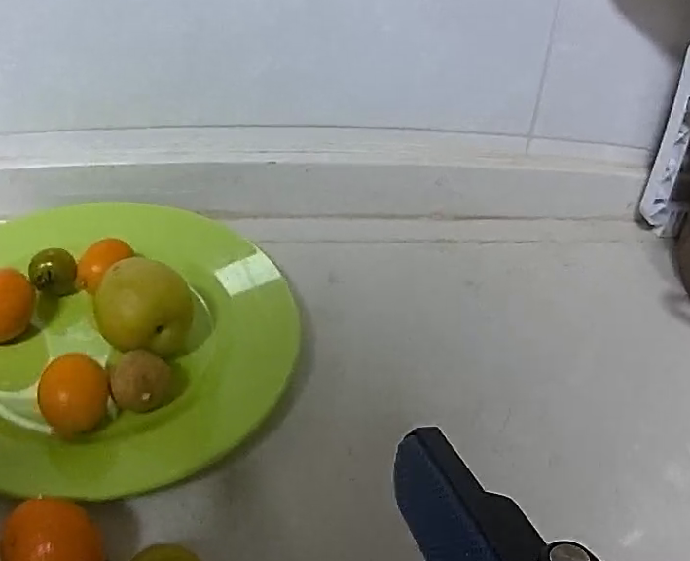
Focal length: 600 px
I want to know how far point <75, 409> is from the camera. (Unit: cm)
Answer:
Its depth is about 23.5 centimeters.
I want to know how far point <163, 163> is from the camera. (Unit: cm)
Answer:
Its depth is about 37.9 centimeters.
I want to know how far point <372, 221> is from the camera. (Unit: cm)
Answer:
Its depth is about 43.5 centimeters.
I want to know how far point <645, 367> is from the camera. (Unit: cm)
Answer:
Its depth is about 35.2 centimeters.
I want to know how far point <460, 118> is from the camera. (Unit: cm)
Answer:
Its depth is about 42.4 centimeters.
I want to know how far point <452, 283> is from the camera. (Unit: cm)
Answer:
Its depth is about 38.9 centimeters.
